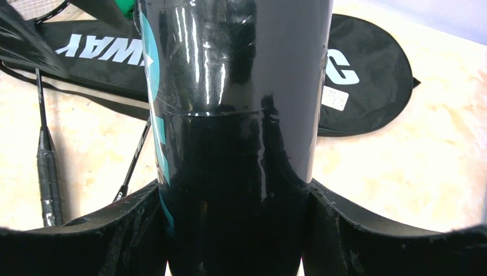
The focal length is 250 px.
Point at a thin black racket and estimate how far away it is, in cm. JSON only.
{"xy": [124, 188], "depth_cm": 35.1}
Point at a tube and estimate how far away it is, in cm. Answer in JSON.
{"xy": [235, 51], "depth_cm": 6.6}
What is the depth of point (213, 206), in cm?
8.1
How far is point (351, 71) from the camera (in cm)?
39.4
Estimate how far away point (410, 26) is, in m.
0.45
